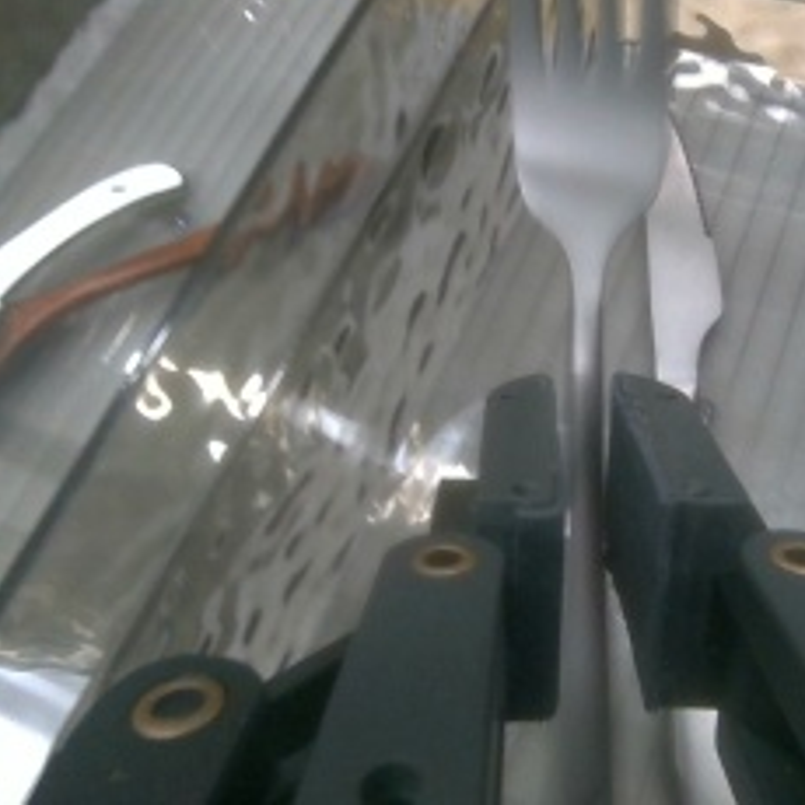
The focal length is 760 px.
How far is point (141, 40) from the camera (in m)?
0.294
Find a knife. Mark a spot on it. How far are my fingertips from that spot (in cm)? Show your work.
Where the fingertips would meet: at (574, 429), depth ≈ 11.2 cm
Knife: at (684, 271), depth ≈ 22.3 cm
Ahead = object depth − fingertip depth = 22.3 − 11.2 = 11.1 cm
Right of the fingertips ≈ 4.1 cm
Down from the fingertips ≈ -4.0 cm
Straight-line distance = √(ahead² + right² + down²) = √(11.1² + 4.1² + (-4.0)²) = 12.5 cm
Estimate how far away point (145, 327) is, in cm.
24.0
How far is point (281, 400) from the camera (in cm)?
14.7
